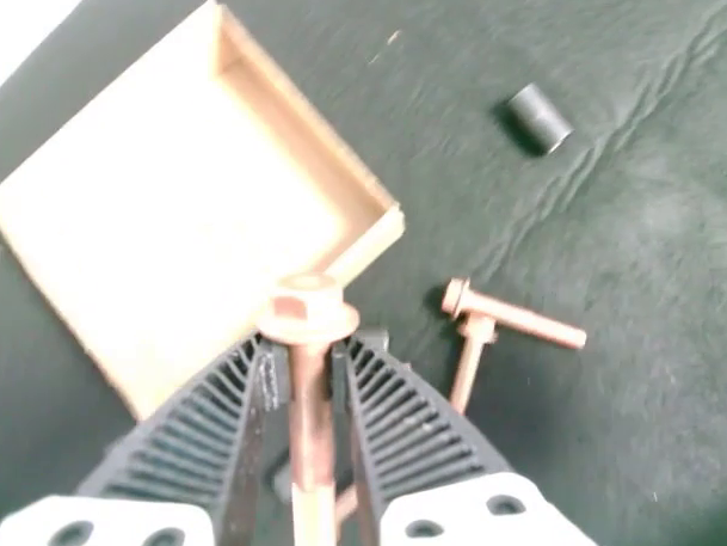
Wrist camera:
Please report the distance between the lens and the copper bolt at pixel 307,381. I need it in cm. Looks like 12.4 centimeters.
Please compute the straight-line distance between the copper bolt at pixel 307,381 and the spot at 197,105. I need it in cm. It comes to 24.8 centimeters.
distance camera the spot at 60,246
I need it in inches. Around 12.5 inches.
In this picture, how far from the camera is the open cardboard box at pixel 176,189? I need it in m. It's roughly 0.314 meters from the lens.
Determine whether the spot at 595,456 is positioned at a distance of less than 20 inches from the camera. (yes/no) yes
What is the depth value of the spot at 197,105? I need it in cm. The depth is 32.1 centimeters.
